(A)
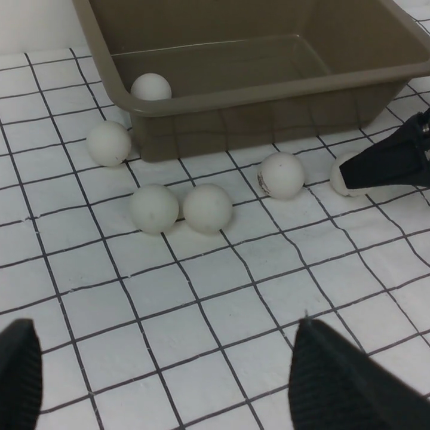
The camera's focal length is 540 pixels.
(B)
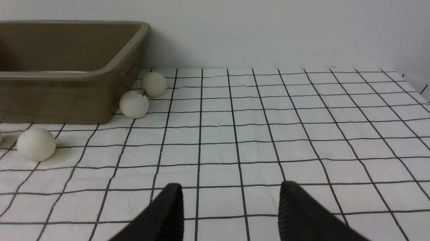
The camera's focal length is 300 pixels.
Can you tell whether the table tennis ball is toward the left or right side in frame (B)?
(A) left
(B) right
A
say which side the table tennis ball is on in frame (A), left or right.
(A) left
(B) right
B
